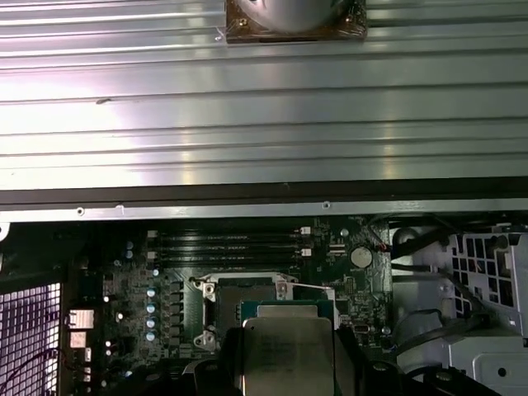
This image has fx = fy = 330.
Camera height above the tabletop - 35.9 centimeters
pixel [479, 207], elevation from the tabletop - 18.0 centimeters
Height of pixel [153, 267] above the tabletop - 5.0 centimeters
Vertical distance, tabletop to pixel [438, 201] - 18.0 centimeters
